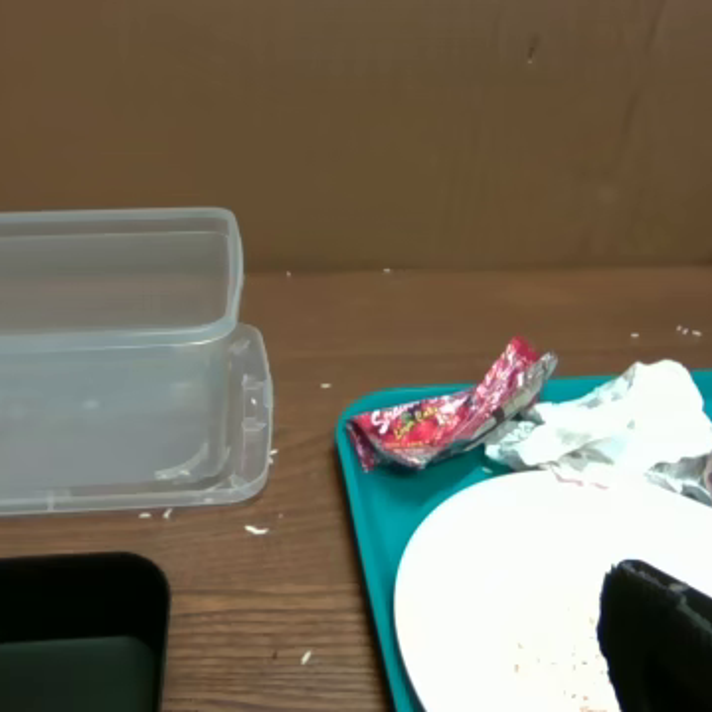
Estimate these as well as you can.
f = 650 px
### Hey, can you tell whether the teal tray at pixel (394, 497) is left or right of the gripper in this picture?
Right

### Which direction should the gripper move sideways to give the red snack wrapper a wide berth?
Left

